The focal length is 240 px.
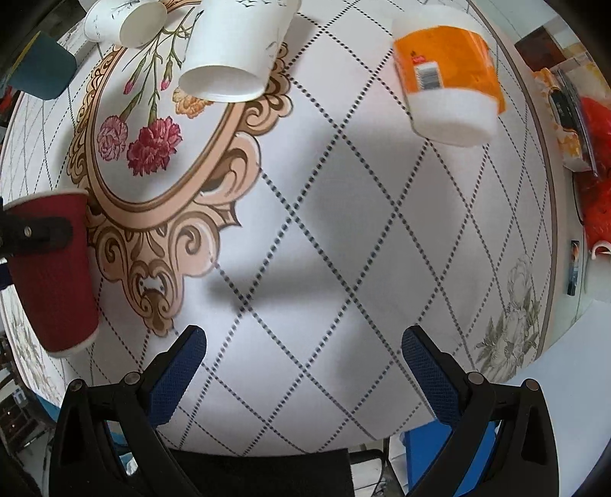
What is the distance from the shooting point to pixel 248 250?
0.137 metres

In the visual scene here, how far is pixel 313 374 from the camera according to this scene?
15.6cm

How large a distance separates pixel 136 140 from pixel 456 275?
24.9cm

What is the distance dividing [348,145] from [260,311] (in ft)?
0.376

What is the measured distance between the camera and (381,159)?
13.2 cm

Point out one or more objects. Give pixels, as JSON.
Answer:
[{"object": "red cup", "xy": [54, 275]}, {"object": "teal cup", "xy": [38, 69]}]

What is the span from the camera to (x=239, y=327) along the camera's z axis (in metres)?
0.145

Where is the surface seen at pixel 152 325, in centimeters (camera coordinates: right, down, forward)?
(-11.0, 4.8, 14.1)

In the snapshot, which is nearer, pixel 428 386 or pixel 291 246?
pixel 428 386

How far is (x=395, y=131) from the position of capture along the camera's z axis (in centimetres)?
12.8

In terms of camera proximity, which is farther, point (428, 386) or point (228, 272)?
point (228, 272)

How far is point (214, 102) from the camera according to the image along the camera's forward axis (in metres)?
0.117

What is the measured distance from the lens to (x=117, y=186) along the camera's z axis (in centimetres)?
12.0

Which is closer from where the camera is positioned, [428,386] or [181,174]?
[428,386]

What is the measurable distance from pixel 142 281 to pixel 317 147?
5.66 inches

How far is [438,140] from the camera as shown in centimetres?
13.0

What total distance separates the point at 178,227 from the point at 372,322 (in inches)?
5.50

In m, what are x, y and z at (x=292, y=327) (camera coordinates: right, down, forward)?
(-0.008, 0.044, 0.148)
